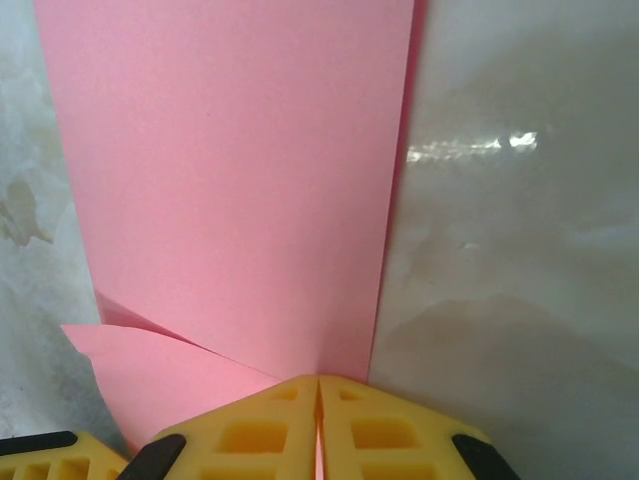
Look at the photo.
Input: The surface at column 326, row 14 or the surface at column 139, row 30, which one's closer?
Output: The surface at column 326, row 14.
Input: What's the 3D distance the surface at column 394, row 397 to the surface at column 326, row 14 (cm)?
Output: About 7.2 centimetres.
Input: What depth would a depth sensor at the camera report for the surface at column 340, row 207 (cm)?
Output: About 7.7 centimetres.
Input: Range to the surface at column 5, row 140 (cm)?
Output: About 14.7 centimetres.
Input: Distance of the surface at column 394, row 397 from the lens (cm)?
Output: About 7.7 centimetres.
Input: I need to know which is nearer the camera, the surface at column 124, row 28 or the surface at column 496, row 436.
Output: The surface at column 496, row 436.
